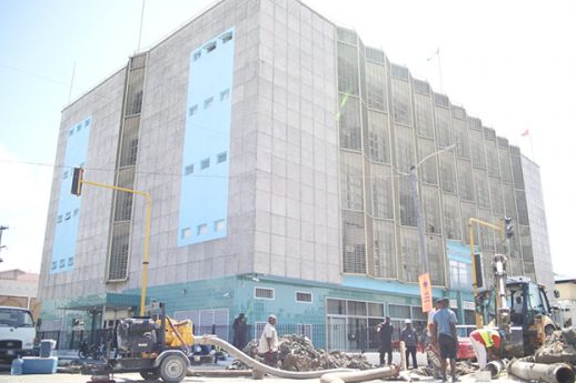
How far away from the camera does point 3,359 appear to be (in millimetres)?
17931

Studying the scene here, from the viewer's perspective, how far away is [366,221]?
3040 centimetres

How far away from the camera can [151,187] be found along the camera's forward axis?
32.3 metres

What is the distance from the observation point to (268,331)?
50.5 ft

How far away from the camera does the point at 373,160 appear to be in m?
32.6

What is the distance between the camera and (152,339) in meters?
12.1

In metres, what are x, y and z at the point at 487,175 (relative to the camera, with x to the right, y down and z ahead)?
(18.74, -1.46, 44.83)

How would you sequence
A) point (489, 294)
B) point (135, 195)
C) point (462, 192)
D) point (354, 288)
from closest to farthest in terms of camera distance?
point (489, 294), point (354, 288), point (135, 195), point (462, 192)

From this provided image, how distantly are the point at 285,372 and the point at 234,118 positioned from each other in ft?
55.2

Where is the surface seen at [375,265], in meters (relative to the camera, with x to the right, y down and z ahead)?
(5.55, 4.73, 30.62)

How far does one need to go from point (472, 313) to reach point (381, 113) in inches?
702

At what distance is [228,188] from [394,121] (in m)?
15.0

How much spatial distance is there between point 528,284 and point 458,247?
68.8 feet

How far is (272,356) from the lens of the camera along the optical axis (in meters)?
15.6

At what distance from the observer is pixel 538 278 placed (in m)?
48.1

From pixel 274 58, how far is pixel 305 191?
26.0 ft

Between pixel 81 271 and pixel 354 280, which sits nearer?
pixel 354 280

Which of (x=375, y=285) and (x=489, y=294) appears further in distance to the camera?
(x=375, y=285)

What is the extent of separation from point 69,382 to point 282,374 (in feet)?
17.9

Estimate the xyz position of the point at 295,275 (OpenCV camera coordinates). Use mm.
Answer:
(392, 4451, 25555)

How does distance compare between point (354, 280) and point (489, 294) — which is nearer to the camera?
point (489, 294)

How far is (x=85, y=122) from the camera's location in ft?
140

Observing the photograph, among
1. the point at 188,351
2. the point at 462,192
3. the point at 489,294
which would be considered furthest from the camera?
the point at 462,192
